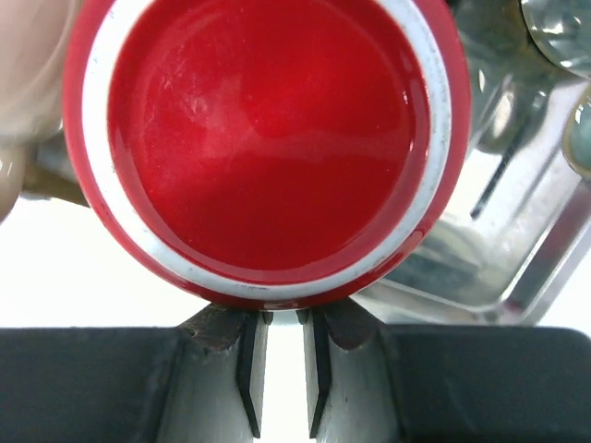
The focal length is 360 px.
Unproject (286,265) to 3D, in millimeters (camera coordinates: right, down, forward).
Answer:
(-2, 10, 84)

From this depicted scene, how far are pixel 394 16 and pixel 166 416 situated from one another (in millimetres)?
77

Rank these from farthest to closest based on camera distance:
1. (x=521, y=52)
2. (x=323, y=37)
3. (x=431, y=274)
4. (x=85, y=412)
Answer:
1. (x=431, y=274)
2. (x=521, y=52)
3. (x=323, y=37)
4. (x=85, y=412)

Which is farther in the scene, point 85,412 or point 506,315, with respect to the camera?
point 506,315

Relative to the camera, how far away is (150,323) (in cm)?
19.5

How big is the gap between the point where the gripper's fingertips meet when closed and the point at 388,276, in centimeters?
7.6

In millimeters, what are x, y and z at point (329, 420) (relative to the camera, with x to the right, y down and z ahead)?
(7, 37, 67)

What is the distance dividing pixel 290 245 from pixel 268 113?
0.096ft

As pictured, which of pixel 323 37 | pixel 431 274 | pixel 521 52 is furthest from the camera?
pixel 431 274

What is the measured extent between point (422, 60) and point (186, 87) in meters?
0.049

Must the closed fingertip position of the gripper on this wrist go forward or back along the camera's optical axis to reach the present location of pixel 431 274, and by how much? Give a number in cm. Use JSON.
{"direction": "forward", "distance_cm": 5.4}

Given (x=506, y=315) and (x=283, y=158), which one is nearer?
(x=283, y=158)

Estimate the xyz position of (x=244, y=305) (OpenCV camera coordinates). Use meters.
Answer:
(-0.012, 0.021, 0.088)

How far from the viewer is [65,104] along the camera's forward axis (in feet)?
0.246

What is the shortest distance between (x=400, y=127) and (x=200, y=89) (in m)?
0.043

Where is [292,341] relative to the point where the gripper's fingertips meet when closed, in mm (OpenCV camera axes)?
(2, 51, 59)

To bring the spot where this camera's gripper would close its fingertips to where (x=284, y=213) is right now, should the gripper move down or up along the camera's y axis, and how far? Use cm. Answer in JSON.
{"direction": "up", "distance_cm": 2.0}

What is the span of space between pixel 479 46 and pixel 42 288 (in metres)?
0.243

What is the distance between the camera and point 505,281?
20.9 cm

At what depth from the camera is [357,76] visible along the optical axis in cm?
7.6

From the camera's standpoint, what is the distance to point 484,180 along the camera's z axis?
0.189m

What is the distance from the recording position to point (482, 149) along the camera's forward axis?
184 millimetres

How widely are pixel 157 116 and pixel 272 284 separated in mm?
45

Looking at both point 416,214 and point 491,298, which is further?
point 491,298

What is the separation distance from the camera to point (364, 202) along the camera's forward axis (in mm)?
82

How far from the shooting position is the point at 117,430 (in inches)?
1.10

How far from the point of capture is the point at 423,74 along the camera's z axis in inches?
2.94
